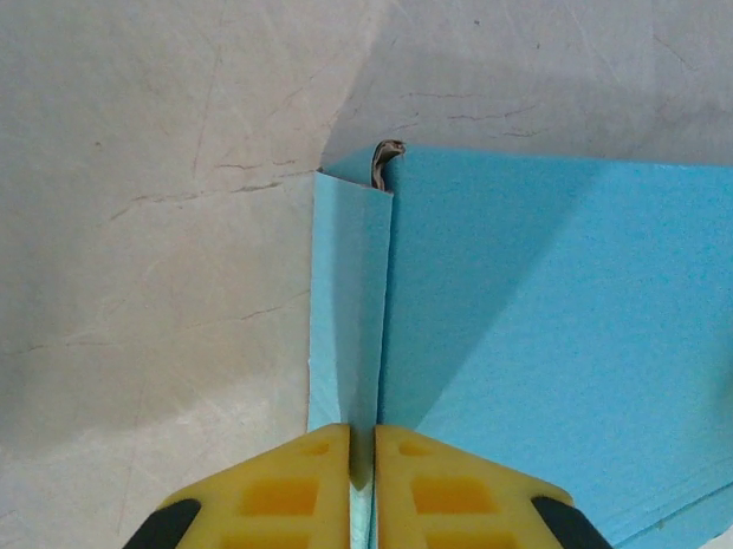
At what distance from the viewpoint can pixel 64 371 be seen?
0.085 meters

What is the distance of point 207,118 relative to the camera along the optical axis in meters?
0.085

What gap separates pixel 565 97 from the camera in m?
0.128

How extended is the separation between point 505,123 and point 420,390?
72 mm

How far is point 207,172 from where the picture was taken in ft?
0.288

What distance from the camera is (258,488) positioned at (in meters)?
0.070

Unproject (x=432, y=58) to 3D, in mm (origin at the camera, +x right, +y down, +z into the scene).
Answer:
(15, -49, 105)

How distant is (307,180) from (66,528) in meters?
0.088

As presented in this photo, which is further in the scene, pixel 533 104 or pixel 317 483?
pixel 533 104

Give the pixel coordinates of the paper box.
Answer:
(556,346)

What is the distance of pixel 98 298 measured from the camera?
8.5 cm

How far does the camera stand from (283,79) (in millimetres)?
90

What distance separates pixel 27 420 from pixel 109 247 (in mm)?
36

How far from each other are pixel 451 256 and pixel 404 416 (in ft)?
0.114

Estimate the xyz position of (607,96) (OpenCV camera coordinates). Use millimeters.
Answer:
(71, -53, 137)

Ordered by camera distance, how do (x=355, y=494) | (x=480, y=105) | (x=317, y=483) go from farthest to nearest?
1. (x=480, y=105)
2. (x=355, y=494)
3. (x=317, y=483)

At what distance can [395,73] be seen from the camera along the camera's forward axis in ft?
0.332

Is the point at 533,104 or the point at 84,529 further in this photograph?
the point at 533,104
